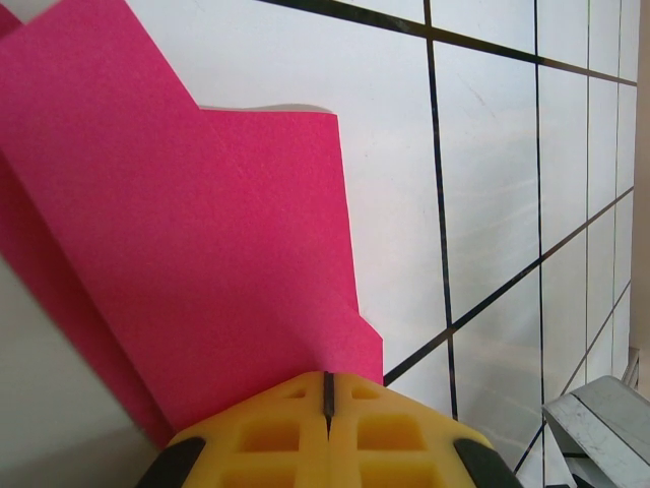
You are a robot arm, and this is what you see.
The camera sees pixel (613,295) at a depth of 36.9 cm.
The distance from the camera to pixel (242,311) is 7.7 cm.
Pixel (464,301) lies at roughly 15.2 cm from the camera.
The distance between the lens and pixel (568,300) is 25.7 cm.
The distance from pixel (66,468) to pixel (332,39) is 9.9 cm.
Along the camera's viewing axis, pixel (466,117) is 14.5 cm out.
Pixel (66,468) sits 6.1 cm from the camera.
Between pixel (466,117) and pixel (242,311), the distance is 11.3 cm.
